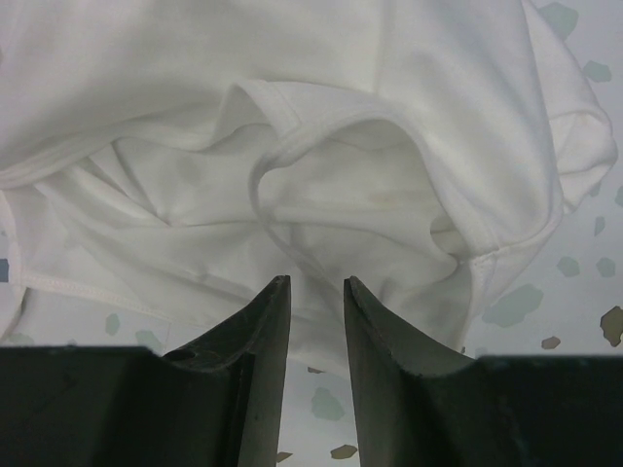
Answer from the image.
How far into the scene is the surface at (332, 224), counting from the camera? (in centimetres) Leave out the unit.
14.3
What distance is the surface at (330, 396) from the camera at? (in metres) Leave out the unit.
0.191
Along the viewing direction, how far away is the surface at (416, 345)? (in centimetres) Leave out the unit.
8.0
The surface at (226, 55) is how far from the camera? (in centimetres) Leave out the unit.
12.6
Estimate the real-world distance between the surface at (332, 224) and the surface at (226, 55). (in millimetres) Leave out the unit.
68
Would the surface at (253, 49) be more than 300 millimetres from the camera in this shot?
no
